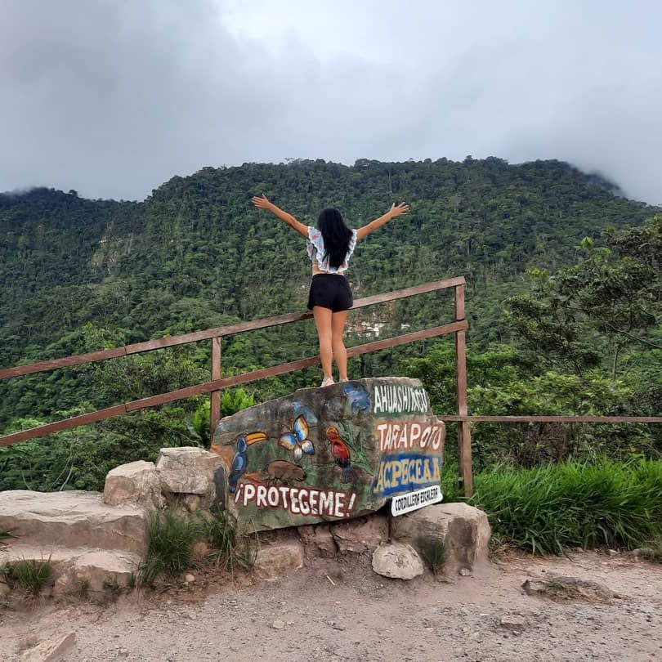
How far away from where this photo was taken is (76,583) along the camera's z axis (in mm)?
3064

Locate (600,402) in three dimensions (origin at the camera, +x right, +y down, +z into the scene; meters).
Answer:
(3.53, 0.94, 7.61)

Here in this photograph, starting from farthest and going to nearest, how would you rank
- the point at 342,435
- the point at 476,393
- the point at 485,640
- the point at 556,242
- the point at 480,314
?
the point at 556,242 > the point at 480,314 > the point at 476,393 > the point at 342,435 > the point at 485,640

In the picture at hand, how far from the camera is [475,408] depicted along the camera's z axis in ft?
26.0

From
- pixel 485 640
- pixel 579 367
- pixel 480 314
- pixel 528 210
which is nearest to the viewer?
pixel 485 640

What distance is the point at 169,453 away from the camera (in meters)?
3.69

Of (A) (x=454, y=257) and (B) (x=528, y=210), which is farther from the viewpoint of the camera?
(B) (x=528, y=210)

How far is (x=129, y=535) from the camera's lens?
10.9ft

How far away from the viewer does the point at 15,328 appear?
28.5 m

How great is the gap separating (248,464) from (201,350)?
447 inches

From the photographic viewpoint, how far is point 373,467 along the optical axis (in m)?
3.66

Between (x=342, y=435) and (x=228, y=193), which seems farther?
(x=228, y=193)

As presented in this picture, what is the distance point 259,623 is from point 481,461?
4727 millimetres

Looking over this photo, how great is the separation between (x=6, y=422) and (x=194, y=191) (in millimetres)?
43914

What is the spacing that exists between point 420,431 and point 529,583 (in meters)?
1.14

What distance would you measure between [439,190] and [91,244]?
33520mm

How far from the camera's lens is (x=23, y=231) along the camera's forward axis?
2250 inches

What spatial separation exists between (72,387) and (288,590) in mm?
16454

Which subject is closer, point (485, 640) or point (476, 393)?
point (485, 640)

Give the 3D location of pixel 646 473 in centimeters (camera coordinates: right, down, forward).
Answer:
(249, 113, 458)

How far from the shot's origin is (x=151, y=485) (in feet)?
11.7

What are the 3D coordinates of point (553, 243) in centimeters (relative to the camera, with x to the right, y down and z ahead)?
(1371, -541, 3575)

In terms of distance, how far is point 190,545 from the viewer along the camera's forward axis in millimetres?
3385
